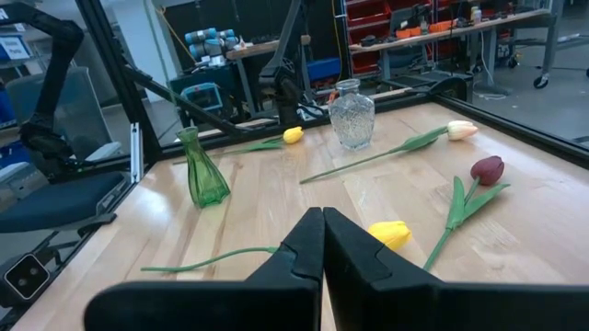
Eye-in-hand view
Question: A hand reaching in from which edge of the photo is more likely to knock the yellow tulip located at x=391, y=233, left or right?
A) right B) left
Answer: A) right

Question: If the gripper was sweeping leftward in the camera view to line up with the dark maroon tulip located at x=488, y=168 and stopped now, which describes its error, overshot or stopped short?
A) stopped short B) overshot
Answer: B) overshot

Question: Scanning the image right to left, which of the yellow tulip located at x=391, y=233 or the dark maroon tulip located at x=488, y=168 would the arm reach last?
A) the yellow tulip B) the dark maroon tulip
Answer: A) the yellow tulip

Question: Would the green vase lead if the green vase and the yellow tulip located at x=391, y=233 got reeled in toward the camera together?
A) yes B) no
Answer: B) no

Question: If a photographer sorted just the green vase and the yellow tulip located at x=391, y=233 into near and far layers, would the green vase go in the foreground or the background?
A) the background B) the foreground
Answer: A) the background

